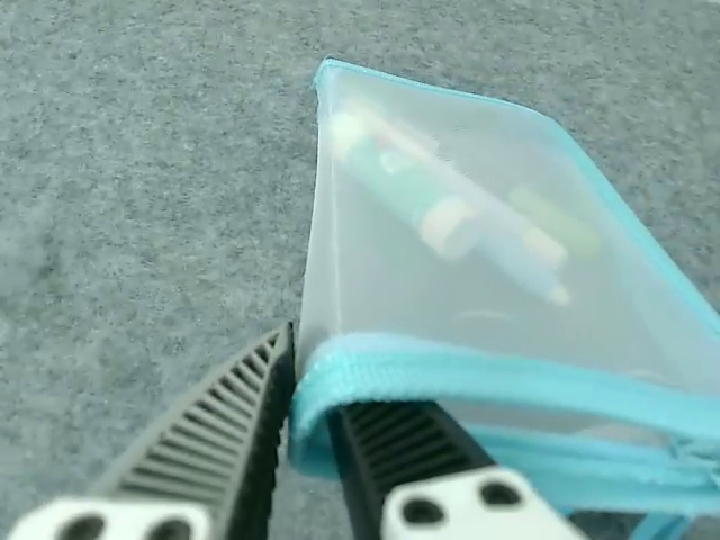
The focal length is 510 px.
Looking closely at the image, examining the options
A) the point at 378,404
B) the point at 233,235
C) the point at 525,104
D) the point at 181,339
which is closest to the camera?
the point at 378,404

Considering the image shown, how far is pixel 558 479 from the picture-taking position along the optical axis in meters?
0.127

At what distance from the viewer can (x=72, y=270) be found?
0.215m

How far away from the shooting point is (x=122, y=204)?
232 millimetres

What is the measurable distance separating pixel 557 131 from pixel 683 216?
7.8cm

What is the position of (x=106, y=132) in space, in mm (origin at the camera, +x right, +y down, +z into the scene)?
(-124, -69, 250)

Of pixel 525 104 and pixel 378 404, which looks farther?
pixel 525 104

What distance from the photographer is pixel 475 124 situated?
0.864 ft

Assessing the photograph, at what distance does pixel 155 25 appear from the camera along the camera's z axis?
0.940 feet

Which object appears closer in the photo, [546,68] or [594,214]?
[594,214]

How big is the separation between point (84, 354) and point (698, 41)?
403mm

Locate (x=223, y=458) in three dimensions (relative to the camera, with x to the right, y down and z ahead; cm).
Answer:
(-2.3, 3.1, 8.5)

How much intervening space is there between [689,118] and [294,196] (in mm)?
238

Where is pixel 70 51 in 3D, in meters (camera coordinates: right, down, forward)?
(-0.154, -0.118, 0.271)

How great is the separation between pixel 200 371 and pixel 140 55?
0.597 ft

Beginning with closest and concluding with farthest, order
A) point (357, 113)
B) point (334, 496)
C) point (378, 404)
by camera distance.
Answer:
1. point (378, 404)
2. point (334, 496)
3. point (357, 113)

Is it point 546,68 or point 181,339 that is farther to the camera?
point 546,68

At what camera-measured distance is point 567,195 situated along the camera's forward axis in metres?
0.252

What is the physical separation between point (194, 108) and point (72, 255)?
97 millimetres

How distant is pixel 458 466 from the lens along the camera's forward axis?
3.25 inches

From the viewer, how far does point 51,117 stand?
0.821 ft

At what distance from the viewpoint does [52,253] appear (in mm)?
217

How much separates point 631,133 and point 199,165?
0.236m
